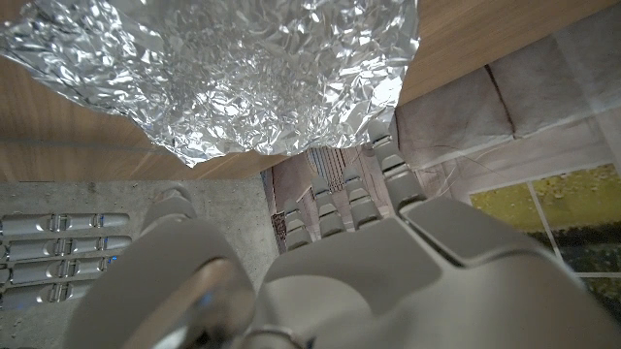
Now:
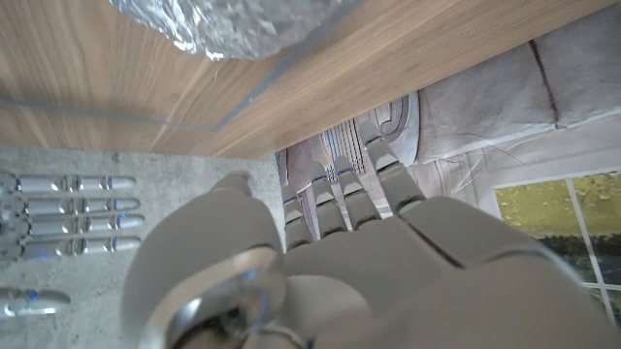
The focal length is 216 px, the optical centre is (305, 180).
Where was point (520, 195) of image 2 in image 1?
[491, 198]
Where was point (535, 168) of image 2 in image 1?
[501, 174]
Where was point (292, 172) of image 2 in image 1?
[279, 189]
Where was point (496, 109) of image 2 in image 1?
[463, 123]
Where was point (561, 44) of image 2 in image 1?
[510, 68]
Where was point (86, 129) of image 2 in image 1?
[62, 161]
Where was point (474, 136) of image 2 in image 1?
[447, 148]
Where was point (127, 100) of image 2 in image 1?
[112, 130]
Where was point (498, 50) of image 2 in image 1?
[460, 73]
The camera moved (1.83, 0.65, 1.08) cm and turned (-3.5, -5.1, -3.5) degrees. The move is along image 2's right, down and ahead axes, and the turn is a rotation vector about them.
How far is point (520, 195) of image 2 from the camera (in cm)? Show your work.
Same point in image 1: (491, 198)
Lens distortion: small
With the camera's turn undone = (491, 198) rotated by (3.5, 5.1, 3.5) degrees = (525, 199)
Parallax in x = 525 - 520 = 5 px, too small to triangulate
Depth by eye: about 31.7 cm
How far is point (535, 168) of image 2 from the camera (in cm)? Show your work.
Same point in image 1: (501, 174)
Lens distortion: small
With the camera's turn undone = (501, 174) rotated by (3.5, 5.1, 3.5) degrees = (540, 173)
Parallax in x = 540 - 535 = 5 px, too small to triangulate
Depth by eye: about 30.6 cm
